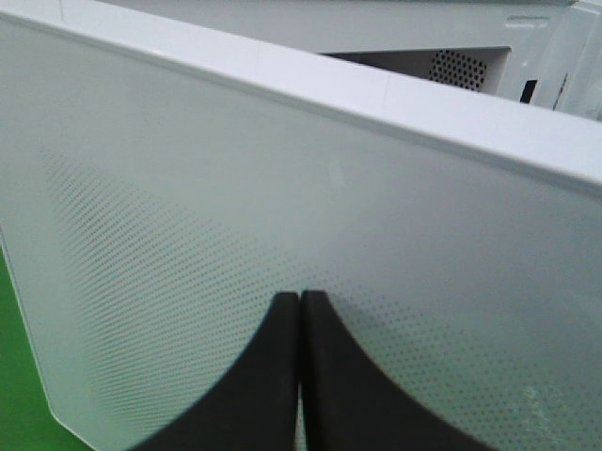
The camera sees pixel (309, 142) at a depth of 0.10 meters.
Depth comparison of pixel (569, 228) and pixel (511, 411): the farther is pixel (511, 411).
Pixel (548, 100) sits 0.34 meters from the camera.
